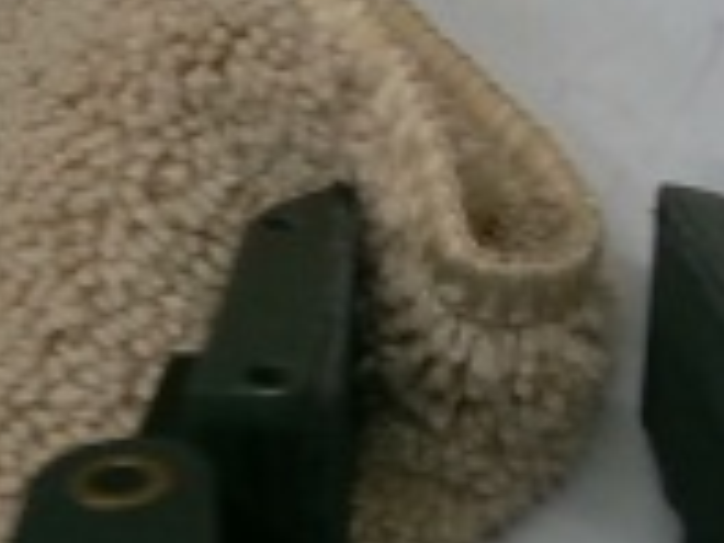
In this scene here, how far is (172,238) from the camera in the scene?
0.100 metres

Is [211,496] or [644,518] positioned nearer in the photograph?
[211,496]

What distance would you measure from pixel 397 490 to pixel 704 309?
0.092 feet

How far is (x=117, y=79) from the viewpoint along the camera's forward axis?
4.18 inches

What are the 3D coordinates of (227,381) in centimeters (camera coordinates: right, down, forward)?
(-0.8, 0.6, 7.2)

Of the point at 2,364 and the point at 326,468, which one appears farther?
the point at 2,364

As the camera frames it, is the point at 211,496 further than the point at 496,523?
No

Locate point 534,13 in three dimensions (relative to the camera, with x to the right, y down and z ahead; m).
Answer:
(0.019, -0.029, 0.131)

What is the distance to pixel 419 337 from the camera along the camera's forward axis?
9.2 cm

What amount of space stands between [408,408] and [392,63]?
3.0cm

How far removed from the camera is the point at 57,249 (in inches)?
3.97

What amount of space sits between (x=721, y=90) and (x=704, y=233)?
39 millimetres

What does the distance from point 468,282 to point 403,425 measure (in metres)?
0.012

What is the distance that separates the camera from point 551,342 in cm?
9.2

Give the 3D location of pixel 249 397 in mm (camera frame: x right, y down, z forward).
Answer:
(-6, 7, 71)

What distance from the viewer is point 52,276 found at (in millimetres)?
100

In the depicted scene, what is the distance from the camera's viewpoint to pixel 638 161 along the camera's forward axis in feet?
0.390

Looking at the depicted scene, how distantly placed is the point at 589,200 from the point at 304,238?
0.026 metres

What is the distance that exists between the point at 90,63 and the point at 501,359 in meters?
0.048

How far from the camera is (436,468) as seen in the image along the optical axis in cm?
9.2

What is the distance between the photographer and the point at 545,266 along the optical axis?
0.091 metres
